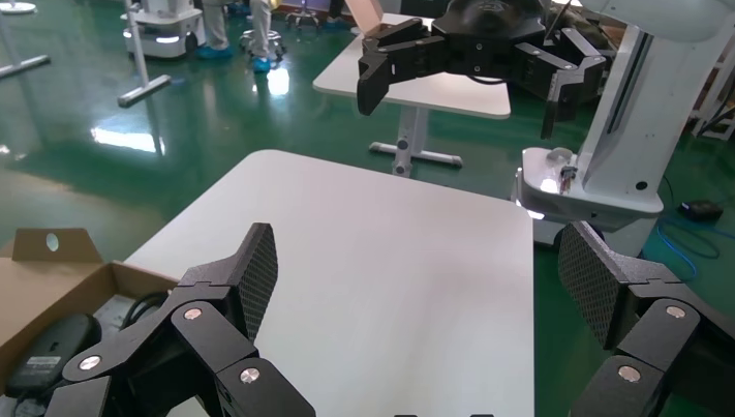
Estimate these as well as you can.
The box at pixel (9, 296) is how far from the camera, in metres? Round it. 0.56 metres
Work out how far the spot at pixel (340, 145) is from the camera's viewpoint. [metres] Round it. 2.62 metres
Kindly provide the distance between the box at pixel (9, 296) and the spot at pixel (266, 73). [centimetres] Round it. 321 centimetres
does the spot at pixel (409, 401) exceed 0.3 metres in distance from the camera yes
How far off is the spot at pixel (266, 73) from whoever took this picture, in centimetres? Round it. 353 centimetres
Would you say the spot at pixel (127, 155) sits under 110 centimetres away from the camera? no
